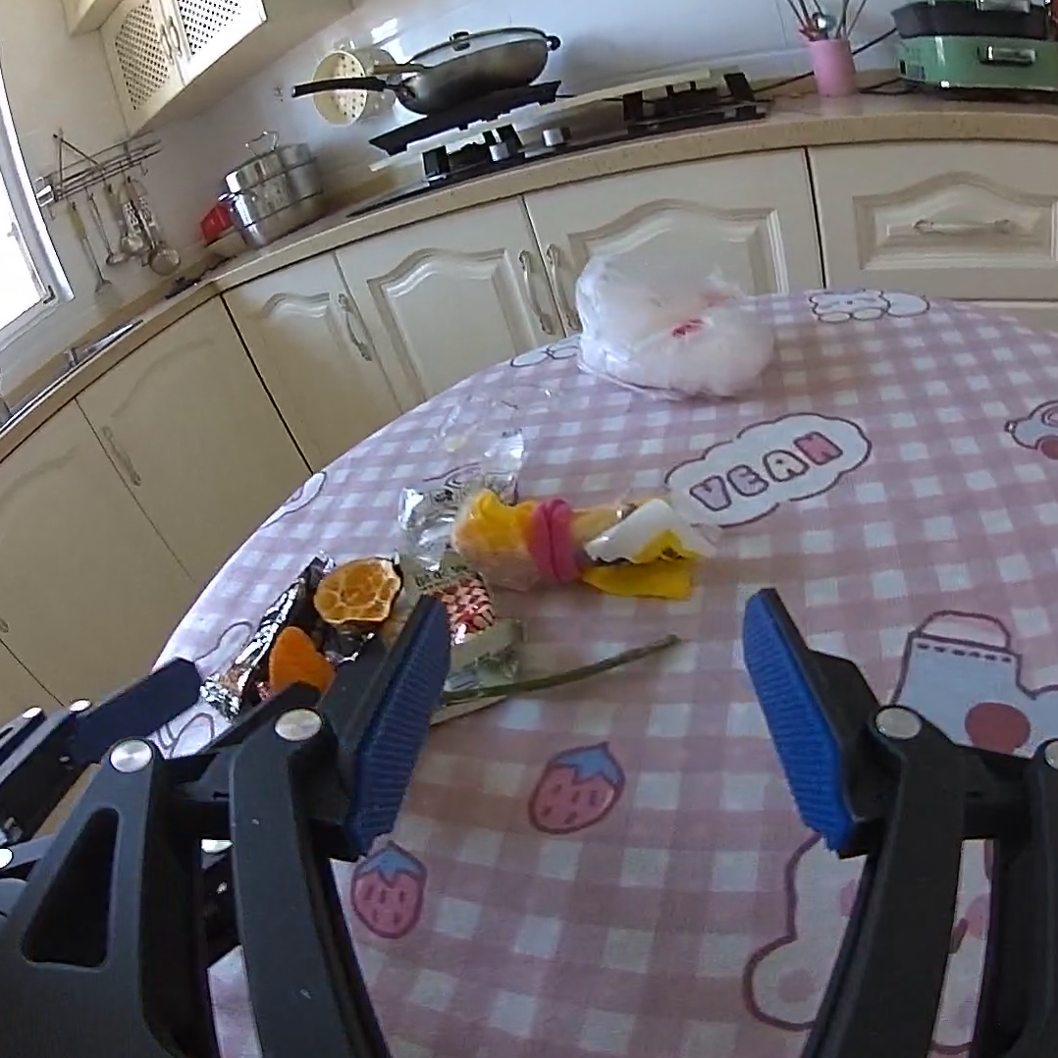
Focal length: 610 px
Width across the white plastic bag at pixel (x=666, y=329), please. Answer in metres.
Roughly 0.106 metres
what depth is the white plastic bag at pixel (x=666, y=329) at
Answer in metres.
Roughly 0.302 metres
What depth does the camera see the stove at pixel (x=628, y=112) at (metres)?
Roughly 0.969 metres
